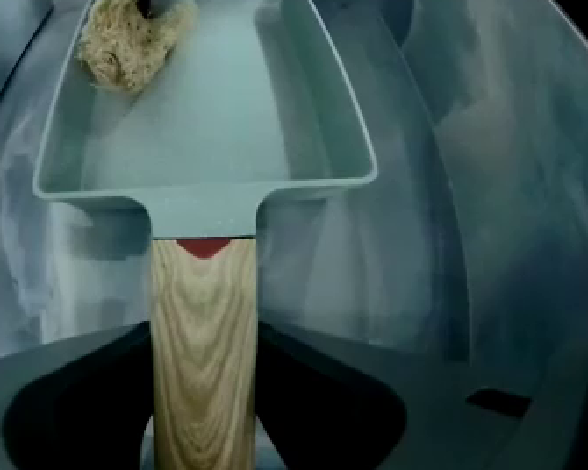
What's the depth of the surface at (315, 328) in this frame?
Roughly 139mm.
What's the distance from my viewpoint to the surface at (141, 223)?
Estimated at 124mm.
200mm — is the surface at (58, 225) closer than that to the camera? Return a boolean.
true
